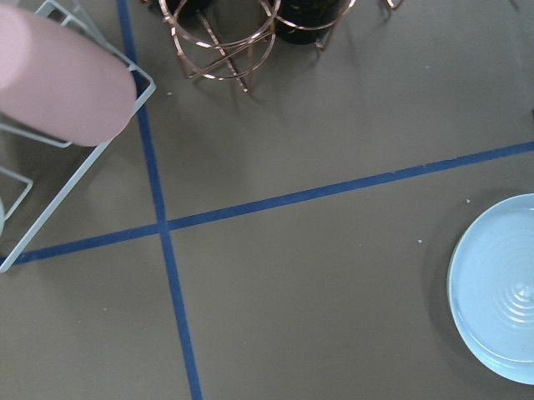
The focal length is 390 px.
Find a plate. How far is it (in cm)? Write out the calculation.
Pixel: (490, 282)
Edges: (490, 208), (490, 368)
Size in the image = 368 − 208 = 160 px
Actual size ≈ 15.7 cm
Distance from the camera = focal length × actual size ÷ size in the image = 390 × 15.7 ÷ 160 = 38.3 cm
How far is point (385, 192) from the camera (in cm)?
39.2
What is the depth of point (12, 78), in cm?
22.6
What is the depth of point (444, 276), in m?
0.392
